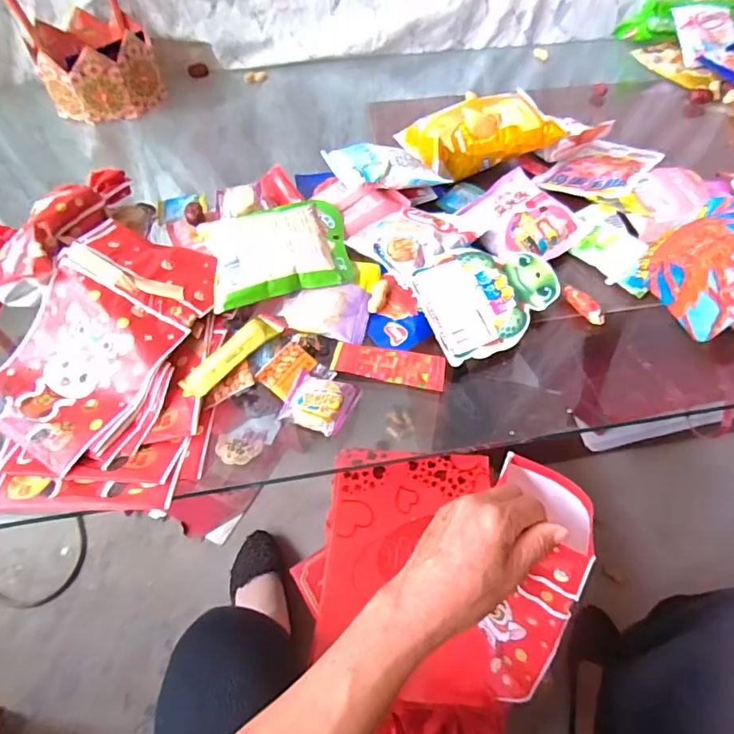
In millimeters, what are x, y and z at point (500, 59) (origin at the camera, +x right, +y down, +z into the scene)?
(266, -609, 924)

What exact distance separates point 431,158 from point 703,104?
520 mm

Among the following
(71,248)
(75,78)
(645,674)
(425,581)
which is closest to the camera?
(425,581)

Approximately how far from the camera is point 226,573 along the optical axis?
2.781 ft

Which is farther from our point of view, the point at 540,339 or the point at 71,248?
the point at 540,339

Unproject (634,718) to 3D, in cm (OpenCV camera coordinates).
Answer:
(23.4, 30.4, 43.0)

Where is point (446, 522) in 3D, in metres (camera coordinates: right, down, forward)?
(0.060, 0.113, 0.364)

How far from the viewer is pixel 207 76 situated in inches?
34.07

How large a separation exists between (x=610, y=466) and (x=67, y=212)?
1.005 metres

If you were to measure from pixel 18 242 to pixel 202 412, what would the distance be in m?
0.264

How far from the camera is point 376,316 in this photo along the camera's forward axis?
504 millimetres

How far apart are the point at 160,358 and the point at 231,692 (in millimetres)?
274

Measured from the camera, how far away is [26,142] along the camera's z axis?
0.952m

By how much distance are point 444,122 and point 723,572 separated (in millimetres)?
839

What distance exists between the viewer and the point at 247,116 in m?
0.918

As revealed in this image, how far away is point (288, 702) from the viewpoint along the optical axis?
310 millimetres

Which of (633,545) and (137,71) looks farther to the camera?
(633,545)

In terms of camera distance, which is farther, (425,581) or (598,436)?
(598,436)

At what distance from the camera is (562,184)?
58.4 centimetres

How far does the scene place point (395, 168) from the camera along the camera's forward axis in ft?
1.766

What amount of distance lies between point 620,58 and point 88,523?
129.0 centimetres

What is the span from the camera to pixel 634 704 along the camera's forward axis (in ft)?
1.423

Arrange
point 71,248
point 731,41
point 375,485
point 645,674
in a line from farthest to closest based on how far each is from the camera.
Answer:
point 731,41 → point 375,485 → point 71,248 → point 645,674
